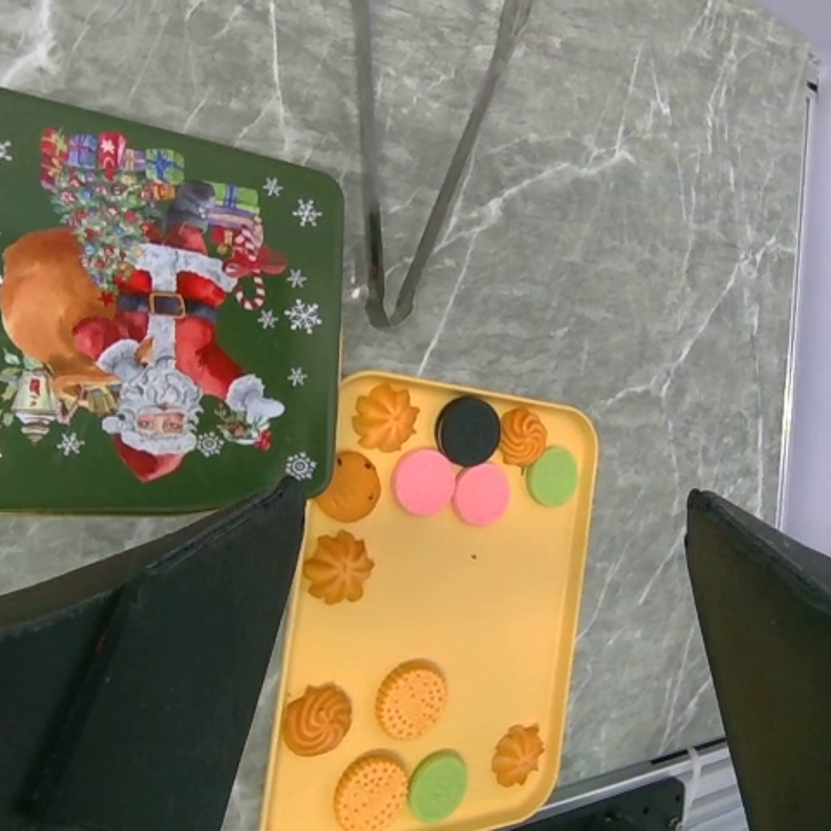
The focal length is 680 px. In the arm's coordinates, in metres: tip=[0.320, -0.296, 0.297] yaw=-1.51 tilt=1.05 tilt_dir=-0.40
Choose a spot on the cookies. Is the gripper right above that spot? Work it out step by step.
Cookies: at (426, 480)
Where the gripper would land: (230, 457)
Error right in the picture ≈ 0.138 m
Error up in the picture ≈ -0.020 m
Picture right, in the arm's axes = (cos(yaw), sin(yaw)) = (cos(-1.51), sin(-1.51)) = (0.061, -0.998)
Picture up, in the arm's axes = (-sin(yaw), cos(yaw)) = (0.998, 0.061)
Move = error right · picture right + error up · picture up = 0.138 · (0.061, -0.998) + (-0.020) · (0.998, 0.061) = (-0.012, -0.139) m
Goal = tip + move = (0.320, -0.296) + (-0.012, -0.139) = (0.308, -0.435) m
Distance to move = √((-0.012)² + (-0.139)²) = 0.140 m
Lined up (within 0.02 m)? 0.140 ≥ 0.02, so no
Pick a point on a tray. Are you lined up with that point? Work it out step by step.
Tray: at (489, 598)
Where the gripper would land: (230, 457)
Error right in the picture ≈ 0.194 m
Error up in the picture ≈ -0.107 m
Picture right, in the arm's axes = (cos(yaw), sin(yaw)) = (cos(-1.51), sin(-1.51)) = (0.061, -0.998)
Picture up, in the arm's axes = (-sin(yaw), cos(yaw)) = (0.998, 0.061)
Move = error right · picture right + error up · picture up = 0.194 · (0.061, -0.998) + (-0.107) · (0.998, 0.061) = (-0.095, -0.200) m
Goal = tip + move = (0.320, -0.296) + (-0.095, -0.200) = (0.225, -0.496) m
Distance to move = √((-0.095)² + (-0.200)²) = 0.221 m
Lined up (within 0.02 m)? 0.221 ≥ 0.02, so no
